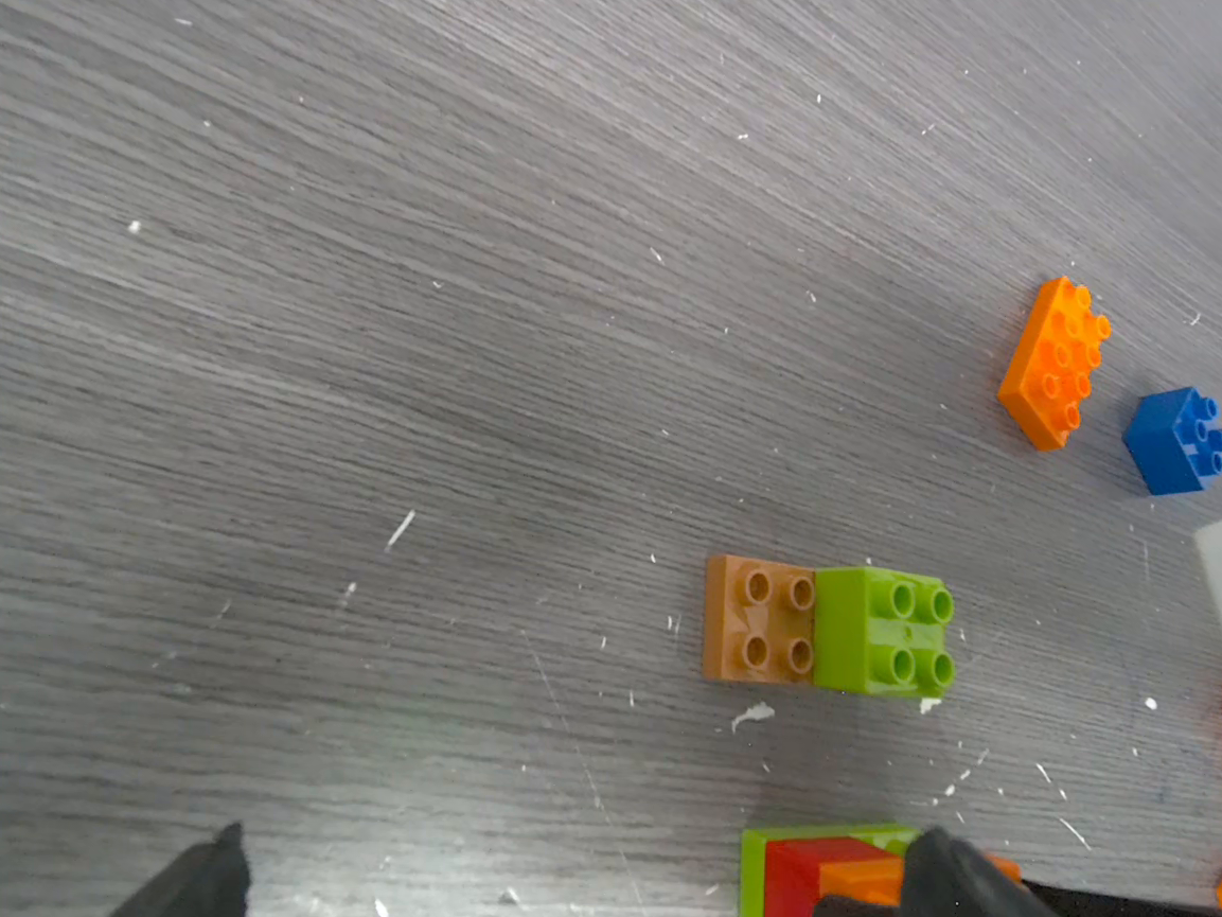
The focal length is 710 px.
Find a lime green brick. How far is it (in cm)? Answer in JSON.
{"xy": [880, 615], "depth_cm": 19.3}
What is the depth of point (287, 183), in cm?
16.4
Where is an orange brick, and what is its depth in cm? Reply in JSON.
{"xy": [1043, 393], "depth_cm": 27.0}
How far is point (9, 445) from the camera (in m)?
0.134
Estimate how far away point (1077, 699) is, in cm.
27.7
